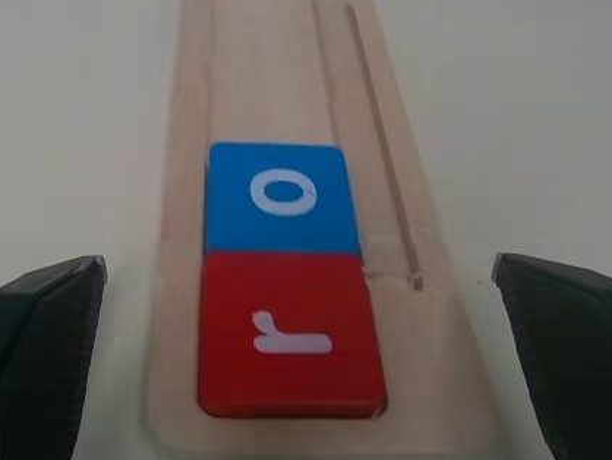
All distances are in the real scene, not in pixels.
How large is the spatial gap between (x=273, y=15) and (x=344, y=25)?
0.02 meters

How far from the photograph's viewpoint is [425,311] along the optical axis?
11.2 centimetres

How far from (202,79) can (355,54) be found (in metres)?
0.04

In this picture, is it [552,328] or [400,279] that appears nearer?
[552,328]

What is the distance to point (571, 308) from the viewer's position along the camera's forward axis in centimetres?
8.2

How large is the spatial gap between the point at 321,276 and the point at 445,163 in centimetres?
5.2

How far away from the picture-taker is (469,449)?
0.319ft

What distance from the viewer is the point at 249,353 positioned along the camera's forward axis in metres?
0.09

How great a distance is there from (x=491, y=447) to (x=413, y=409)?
0.047 ft

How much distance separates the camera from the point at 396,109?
0.15 m

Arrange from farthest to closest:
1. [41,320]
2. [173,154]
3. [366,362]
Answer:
[173,154]
[366,362]
[41,320]

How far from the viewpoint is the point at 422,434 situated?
96 millimetres

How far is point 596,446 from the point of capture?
3.03 inches

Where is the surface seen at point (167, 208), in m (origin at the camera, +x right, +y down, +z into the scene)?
(-0.029, -0.004, 0.120)

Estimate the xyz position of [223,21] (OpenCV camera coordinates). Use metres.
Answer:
(-0.024, -0.061, 0.166)

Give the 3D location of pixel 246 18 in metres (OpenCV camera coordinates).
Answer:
(-0.018, -0.063, 0.168)

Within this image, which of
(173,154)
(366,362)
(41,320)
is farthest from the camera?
(173,154)

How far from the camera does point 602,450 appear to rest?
0.08 m

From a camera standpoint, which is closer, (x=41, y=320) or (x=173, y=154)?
(x=41, y=320)

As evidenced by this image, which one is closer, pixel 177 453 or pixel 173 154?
pixel 177 453

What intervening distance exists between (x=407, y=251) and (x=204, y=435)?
2.18 inches

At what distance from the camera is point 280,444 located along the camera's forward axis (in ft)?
0.30
